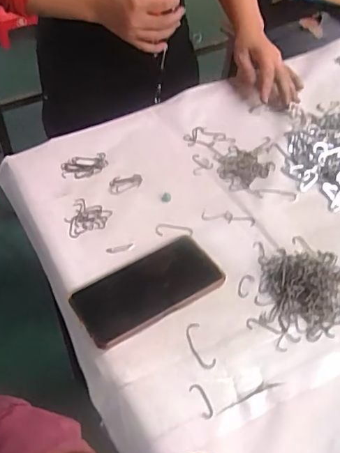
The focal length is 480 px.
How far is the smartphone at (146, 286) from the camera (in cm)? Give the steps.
Opposite edges: (83, 325), (208, 255)
Physical span across the line of sight ≈ 16.2 cm
Span in the image = √((208 − 83)² + (325 − 255)²) = 143 px
Depth = focal length × physical span ÷ span in the image = 480 × 16.2 ÷ 143 = 54.4 cm
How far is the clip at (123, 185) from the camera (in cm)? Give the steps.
Opposite edges: (109, 188), (141, 176)
Physical span across the line of sight ≈ 4.8 cm
Span in the image = √((141 − 109)² + (188 − 176)²) = 34 px
Depth = focal length × physical span ÷ span in the image = 480 × 4.8 ÷ 34 = 67.8 cm
